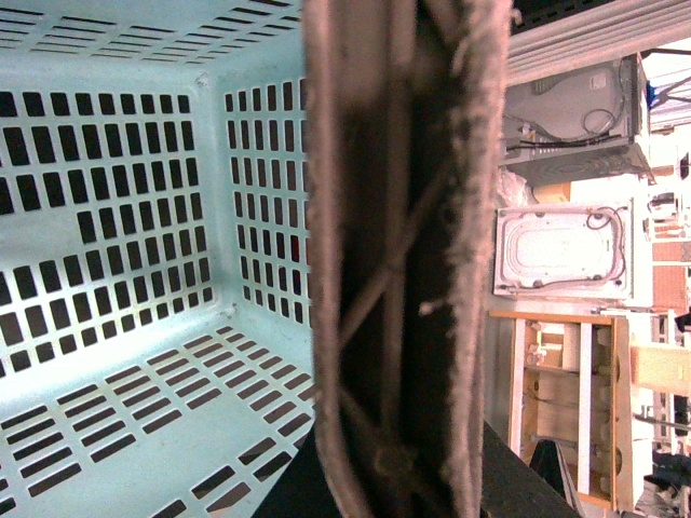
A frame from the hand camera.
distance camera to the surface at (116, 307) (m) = 0.307
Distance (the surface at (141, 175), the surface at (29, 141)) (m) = 0.065
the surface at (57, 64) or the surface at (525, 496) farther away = surface at (57, 64)
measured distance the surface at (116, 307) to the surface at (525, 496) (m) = 0.308
